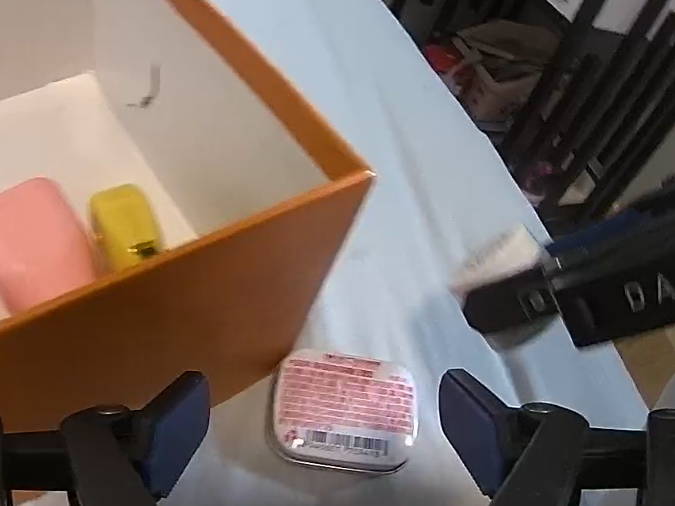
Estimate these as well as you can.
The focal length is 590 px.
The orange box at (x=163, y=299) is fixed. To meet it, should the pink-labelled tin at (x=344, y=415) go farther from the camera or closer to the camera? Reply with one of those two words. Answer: closer
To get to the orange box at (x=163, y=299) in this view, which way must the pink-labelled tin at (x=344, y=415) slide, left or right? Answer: left
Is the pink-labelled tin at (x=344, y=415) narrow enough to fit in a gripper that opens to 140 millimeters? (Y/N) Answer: Y
